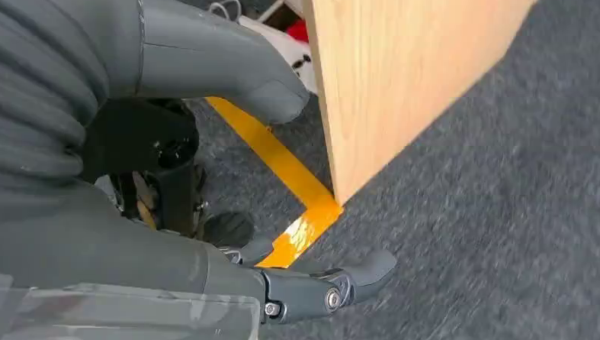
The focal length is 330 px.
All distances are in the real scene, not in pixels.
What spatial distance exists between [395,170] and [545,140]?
0.355 m

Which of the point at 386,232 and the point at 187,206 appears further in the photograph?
the point at 386,232

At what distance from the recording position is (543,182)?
0.699 m

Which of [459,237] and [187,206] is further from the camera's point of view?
[459,237]

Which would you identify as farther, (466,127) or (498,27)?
(466,127)

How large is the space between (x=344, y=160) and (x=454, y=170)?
32.7 cm

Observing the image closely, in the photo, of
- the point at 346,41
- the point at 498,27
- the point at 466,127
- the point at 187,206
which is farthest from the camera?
the point at 466,127

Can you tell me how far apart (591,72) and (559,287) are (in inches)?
21.96

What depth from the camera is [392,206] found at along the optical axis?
0.711 m

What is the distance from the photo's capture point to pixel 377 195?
0.726 m

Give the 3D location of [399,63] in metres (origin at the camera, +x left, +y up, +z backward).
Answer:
(-0.138, 0.148, -0.455)

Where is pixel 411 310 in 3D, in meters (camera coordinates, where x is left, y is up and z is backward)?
(-0.213, -0.269, -0.621)

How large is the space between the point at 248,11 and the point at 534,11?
833 mm

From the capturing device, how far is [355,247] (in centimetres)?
68.5

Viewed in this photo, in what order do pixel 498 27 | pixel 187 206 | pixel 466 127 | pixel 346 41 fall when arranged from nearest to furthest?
pixel 346 41
pixel 187 206
pixel 498 27
pixel 466 127

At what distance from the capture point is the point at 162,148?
1.183 feet

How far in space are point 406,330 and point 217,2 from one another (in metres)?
1.054

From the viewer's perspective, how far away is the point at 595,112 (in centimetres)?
75.6

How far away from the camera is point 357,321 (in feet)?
2.047

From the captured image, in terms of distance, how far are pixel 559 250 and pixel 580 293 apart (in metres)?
0.080

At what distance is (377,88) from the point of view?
1.507 feet

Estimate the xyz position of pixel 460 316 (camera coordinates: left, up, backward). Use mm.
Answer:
(-302, -276, -607)

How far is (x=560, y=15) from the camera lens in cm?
89.0
